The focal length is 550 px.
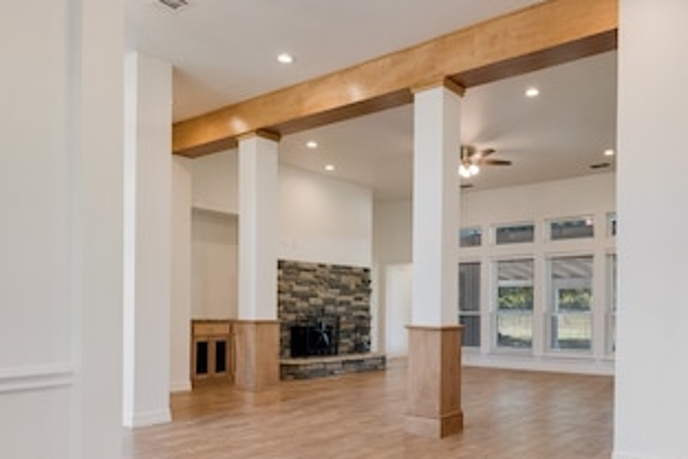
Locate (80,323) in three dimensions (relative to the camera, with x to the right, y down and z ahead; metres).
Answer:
(-1.11, 0.43, 2.51)

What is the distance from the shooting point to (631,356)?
10.9 ft

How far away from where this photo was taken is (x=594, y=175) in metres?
8.68

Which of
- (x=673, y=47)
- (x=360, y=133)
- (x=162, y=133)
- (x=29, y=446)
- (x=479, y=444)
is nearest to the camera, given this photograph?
(x=29, y=446)

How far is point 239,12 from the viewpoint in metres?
4.57

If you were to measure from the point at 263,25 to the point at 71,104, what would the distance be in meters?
2.44

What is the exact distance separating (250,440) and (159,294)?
73.1 inches

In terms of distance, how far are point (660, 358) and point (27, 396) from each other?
3.41 metres

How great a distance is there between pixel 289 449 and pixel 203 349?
426cm

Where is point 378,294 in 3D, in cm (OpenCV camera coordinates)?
(78, 140, 1123)

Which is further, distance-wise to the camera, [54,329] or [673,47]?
[673,47]

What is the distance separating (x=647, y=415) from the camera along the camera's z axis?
3.22 metres

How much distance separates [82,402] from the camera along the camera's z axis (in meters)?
2.47

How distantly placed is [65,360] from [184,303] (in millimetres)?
4510

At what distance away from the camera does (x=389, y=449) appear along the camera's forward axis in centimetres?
393

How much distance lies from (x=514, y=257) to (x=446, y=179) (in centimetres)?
559

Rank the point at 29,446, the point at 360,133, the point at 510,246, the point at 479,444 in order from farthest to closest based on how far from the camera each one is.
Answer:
the point at 510,246, the point at 360,133, the point at 479,444, the point at 29,446

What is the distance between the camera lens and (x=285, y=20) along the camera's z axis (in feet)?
15.2

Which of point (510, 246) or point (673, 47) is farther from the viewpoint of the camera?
point (510, 246)

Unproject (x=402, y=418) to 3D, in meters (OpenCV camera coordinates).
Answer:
(0.56, 1.75, 4.85)

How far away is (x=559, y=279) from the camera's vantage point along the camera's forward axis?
9095 mm

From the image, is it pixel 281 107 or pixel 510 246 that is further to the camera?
pixel 510 246

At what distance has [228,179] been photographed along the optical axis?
870 centimetres
